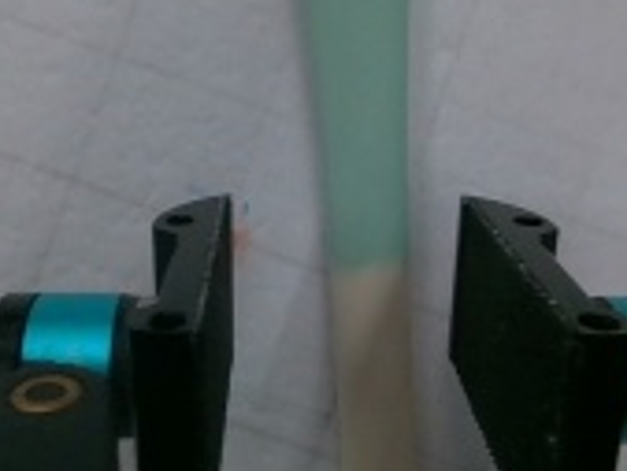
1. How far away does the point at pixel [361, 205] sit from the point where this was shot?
11.8 centimetres
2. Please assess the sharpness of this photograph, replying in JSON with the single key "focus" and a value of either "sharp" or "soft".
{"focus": "soft"}
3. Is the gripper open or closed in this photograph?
The gripper is open, with a clear gap between its two jaws.
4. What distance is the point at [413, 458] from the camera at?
11.9 centimetres
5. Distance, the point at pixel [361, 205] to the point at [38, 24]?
5.5 centimetres
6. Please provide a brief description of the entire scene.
Two black gripper jaws with bright blue parts behind them extend over a pale surface marked with faint lines. A long, narrow item, green in its upper part and beige in its lower part, runs down the middle of the view between the jaws.
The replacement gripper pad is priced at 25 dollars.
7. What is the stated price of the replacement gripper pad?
The stated price of the replacement gripper pad is 25 dollars.
